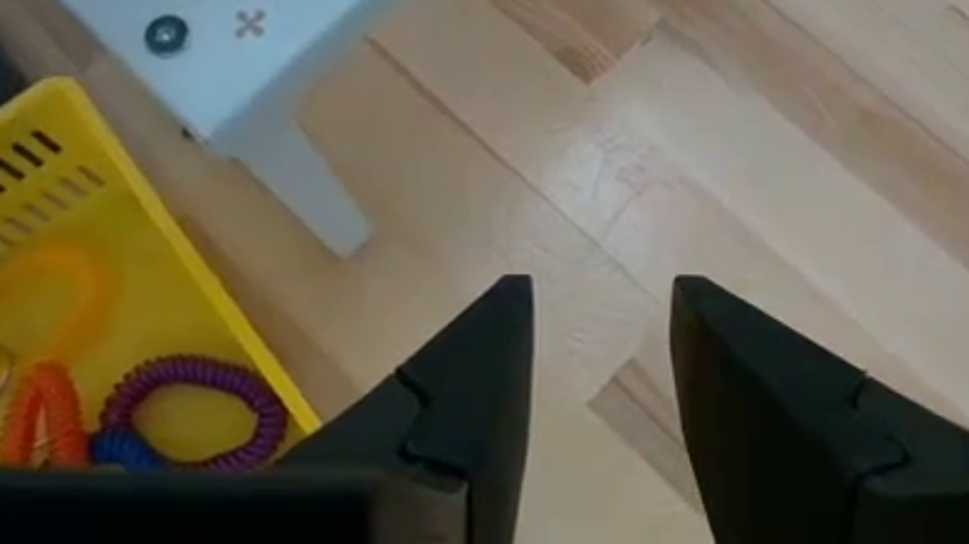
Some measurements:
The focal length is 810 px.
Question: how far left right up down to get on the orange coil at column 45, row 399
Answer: left 161 mm / down 99 mm

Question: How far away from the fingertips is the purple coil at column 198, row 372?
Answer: around 205 mm

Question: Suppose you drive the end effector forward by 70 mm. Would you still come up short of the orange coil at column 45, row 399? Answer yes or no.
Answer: yes

